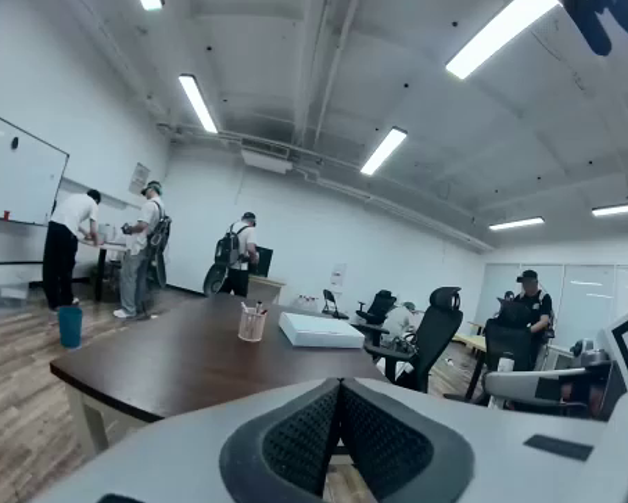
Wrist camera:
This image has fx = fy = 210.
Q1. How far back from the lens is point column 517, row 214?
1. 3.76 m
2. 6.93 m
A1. 1. 3.76 m

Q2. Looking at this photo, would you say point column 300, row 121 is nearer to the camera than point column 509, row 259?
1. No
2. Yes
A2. 2. Yes

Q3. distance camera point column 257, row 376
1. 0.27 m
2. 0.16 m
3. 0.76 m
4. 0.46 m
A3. 4. 0.46 m

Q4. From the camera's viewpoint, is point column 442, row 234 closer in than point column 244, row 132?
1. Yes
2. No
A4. 2. No

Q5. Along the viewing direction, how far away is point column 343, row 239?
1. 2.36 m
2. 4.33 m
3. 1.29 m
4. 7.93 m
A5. 2. 4.33 m

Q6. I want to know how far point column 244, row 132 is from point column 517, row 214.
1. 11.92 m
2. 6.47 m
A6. 2. 6.47 m

